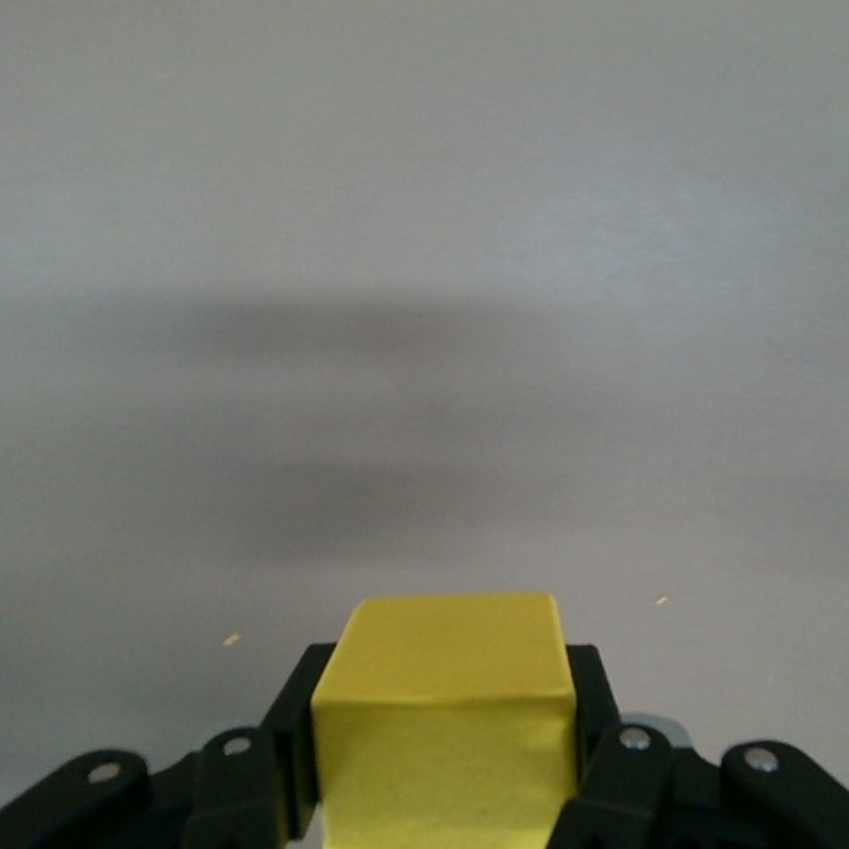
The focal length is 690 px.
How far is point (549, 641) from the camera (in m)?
0.145
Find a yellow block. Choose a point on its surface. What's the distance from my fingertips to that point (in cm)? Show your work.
Where the fingertips would meet: at (452, 676), depth ~ 16.4 cm
Yellow block: at (444, 699), depth ~ 12.6 cm
Forward = object depth - fingertip depth = 12.6 - 16.4 = -3.8 cm
Right of the fingertips ~ 0.1 cm
Down from the fingertips ~ -1.0 cm
Distance = sqrt(forward**2 + right**2 + down**2) = sqrt((-3.8)**2 + 0.1**2 + (-1.0)**2) = 3.9 cm
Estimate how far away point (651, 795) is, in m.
0.098
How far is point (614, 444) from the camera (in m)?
0.360
